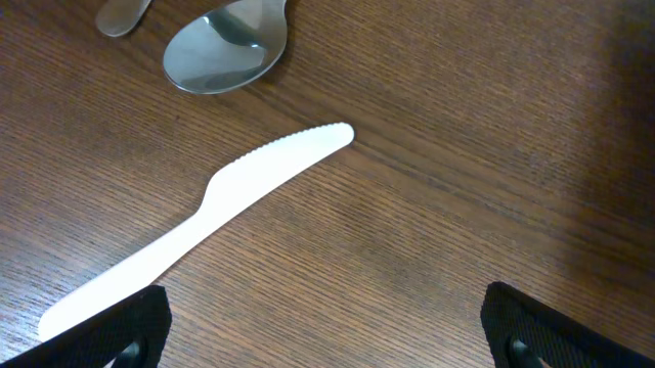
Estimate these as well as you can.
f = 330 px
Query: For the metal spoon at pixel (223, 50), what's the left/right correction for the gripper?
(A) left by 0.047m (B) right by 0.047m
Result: (A) left by 0.047m
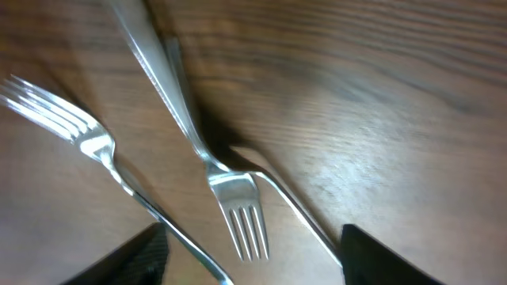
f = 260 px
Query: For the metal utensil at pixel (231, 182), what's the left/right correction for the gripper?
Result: Left by 0.012m.
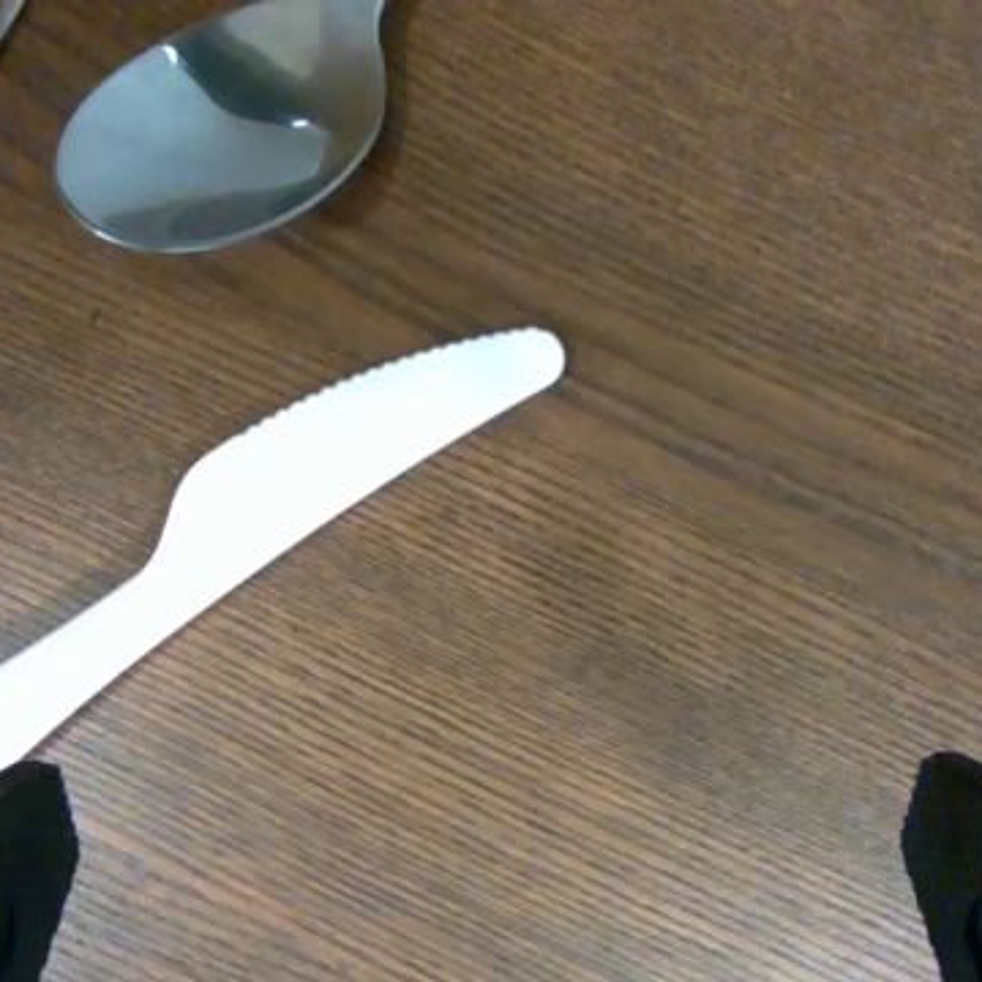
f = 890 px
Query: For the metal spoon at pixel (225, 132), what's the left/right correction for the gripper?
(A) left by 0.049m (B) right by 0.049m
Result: (A) left by 0.049m
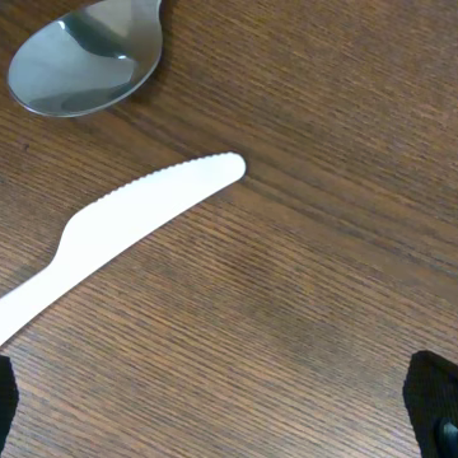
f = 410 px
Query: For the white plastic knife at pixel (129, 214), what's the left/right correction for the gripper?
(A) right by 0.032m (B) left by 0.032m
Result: (B) left by 0.032m
